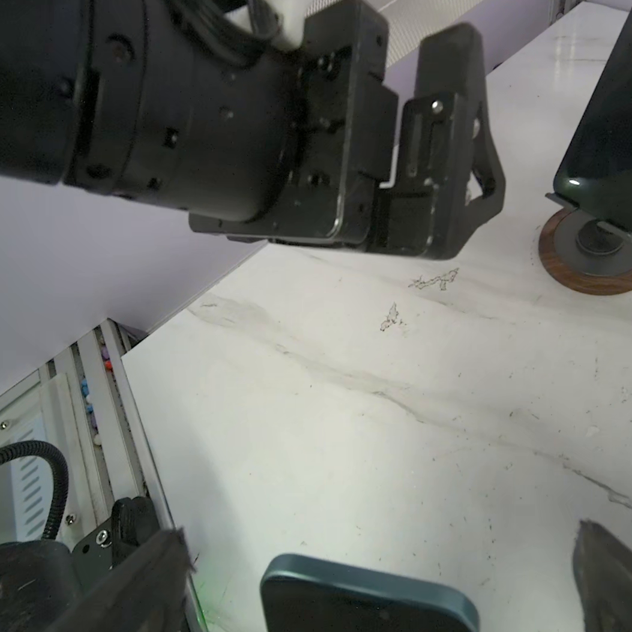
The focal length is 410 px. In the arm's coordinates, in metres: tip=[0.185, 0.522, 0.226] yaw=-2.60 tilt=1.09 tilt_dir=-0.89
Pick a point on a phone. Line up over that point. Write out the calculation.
Phone: at (339, 602)
Spot straight below the gripper: (455, 586)
Gap right in the picture ≈ -0.020 m
Gap up in the picture ≈ -0.009 m
Picture right, in the arm's axes = (cos(yaw), sin(yaw)) = (cos(-2.60), sin(-2.60)) = (-0.857, -0.516)
Picture up, in the arm's axes = (-sin(yaw), cos(yaw)) = (0.516, -0.857)
Move = gap right · picture right + gap up · picture up = -0.020 · (-0.857, -0.516) + (-0.009) · (0.516, -0.857) = (0.012, 0.018) m
Goal = tip + move = (0.185, 0.522) + (0.012, 0.018) = (0.197, 0.540) m
Distance to move = √(0.012² + 0.018²) = 0.022 m
Lined up before the move (within 0.02 m)? 0.022 ≥ 0.02, so no
